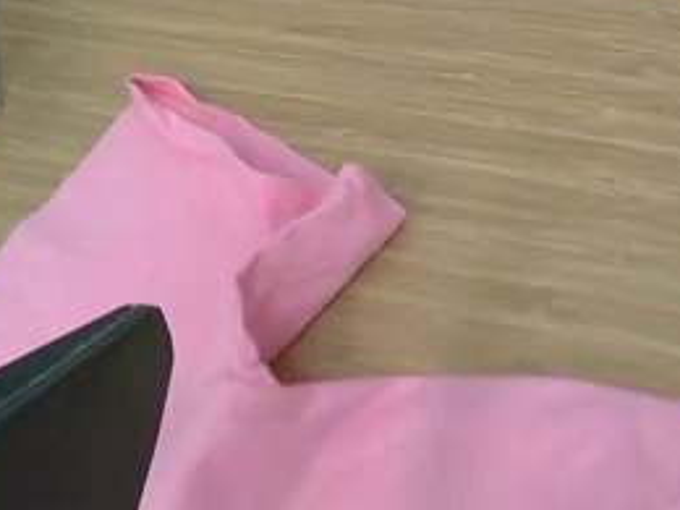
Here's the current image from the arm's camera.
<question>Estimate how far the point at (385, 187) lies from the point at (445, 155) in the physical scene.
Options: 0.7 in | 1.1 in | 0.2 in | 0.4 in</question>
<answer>1.1 in</answer>
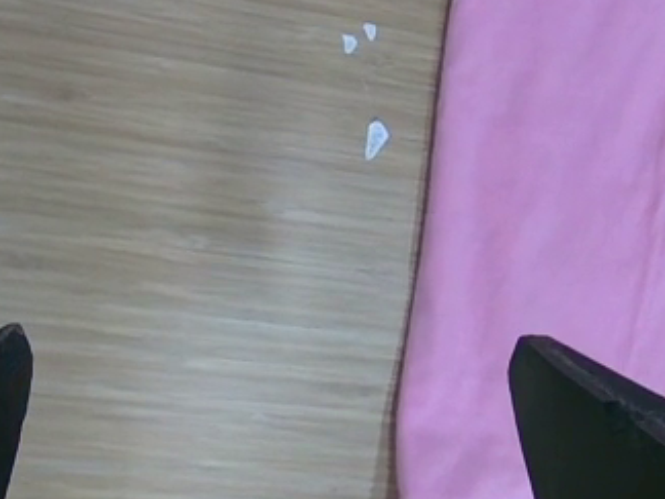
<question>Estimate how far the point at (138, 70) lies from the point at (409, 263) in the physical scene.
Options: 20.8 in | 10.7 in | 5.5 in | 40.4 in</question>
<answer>5.5 in</answer>
